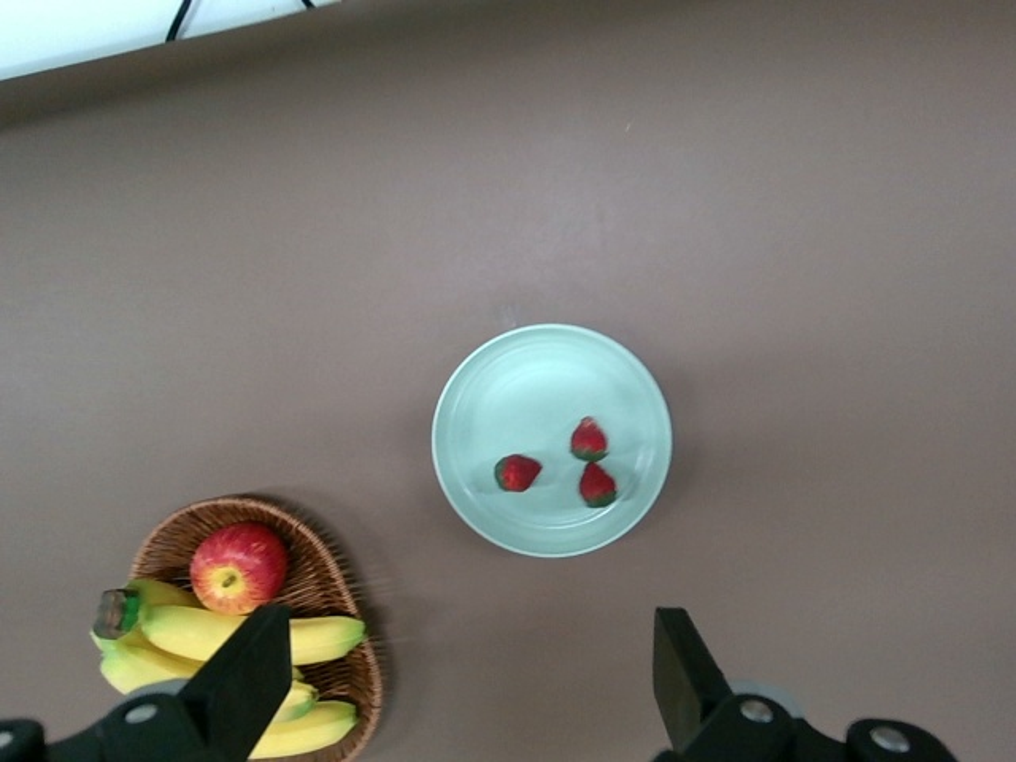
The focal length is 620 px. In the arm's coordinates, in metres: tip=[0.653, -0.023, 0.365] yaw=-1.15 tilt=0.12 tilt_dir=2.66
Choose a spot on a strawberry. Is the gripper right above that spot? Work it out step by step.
Strawberry: at (597, 488)
Going straight down, the gripper lands at: (540, 391)
Gap right in the image ~ 0.047 m
Gap up in the image ~ -0.077 m
Image right, in the arm's axes = (cos(yaw), sin(yaw)) = (cos(-1.15), sin(-1.15)) = (0.408, -0.913)
Image up, in the arm's axes = (-sin(yaw), cos(yaw)) = (0.913, 0.408)
Move = gap right * image right + gap up * image up = 0.047 * (0.408, -0.913) + (-0.077) * (0.913, 0.408) = (-0.051, -0.074) m
New position = tip + move = (0.653, -0.023) + (-0.051, -0.074) = (0.602, -0.097) m
Distance to move = sqrt((-0.051)**2 + (-0.074)**2) = 0.090 m
Lined up (within 0.02 m)? 0.090 >= 0.02, so no
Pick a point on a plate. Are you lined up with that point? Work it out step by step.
Plate: at (524, 389)
Going straight down, the gripper lands at: (540, 391)
Gap right in the image ~ -0.013 m
Gap up in the image ~ 0.002 m
Image right, in the arm's axes = (cos(yaw), sin(yaw)) = (cos(-1.15), sin(-1.15)) = (0.408, -0.913)
Image up, in the arm's axes = (-sin(yaw), cos(yaw)) = (0.913, 0.408)
Move = gap right * image right + gap up * image up = -0.013 * (0.408, -0.913) + 0.002 * (0.913, 0.408) = (-0.003, 0.013) m
New position = tip + move = (0.653, -0.023) + (-0.003, 0.013) = (0.650, -0.010) m
Distance to move = sqrt((-0.003)**2 + 0.013**2) = 0.013 m
Lined up (within 0.02 m)? 0.013 < 0.02, so yes
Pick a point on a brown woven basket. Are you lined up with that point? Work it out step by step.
Brown woven basket: at (319, 588)
Going straight down, the gripper lands at: (540, 391)
Gap right in the image ~ -0.203 m
Gap up in the image ~ -0.177 m
Image right, in the arm's axes = (cos(yaw), sin(yaw)) = (cos(-1.15), sin(-1.15)) = (0.408, -0.913)
Image up, in the arm's axes = (-sin(yaw), cos(yaw)) = (0.913, 0.408)
Move = gap right * image right + gap up * image up = -0.203 * (0.408, -0.913) + (-0.177) * (0.913, 0.408) = (-0.244, 0.113) m
New position = tip + move = (0.653, -0.023) + (-0.244, 0.113) = (0.409, 0.090) m
Distance to move = sqrt((-0.244)**2 + 0.113**2) = 0.269 m
Lined up (within 0.02 m)? 0.269 >= 0.02, so no
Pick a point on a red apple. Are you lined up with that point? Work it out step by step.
Red apple: at (238, 564)
Going straight down, the gripper lands at: (540, 391)
Gap right in the image ~ -0.246 m
Gap up in the image ~ -0.131 m
Image right, in the arm's axes = (cos(yaw), sin(yaw)) = (cos(-1.15), sin(-1.15)) = (0.408, -0.913)
Image up, in the arm's axes = (-sin(yaw), cos(yaw)) = (0.913, 0.408)
Move = gap right * image right + gap up * image up = -0.246 * (0.408, -0.913) + (-0.131) * (0.913, 0.408) = (-0.220, 0.171) m
New position = tip + move = (0.653, -0.023) + (-0.220, 0.171) = (0.433, 0.148) m
Distance to move = sqrt((-0.220)**2 + 0.171**2) = 0.279 m
Lined up (within 0.02 m)? 0.279 >= 0.02, so no
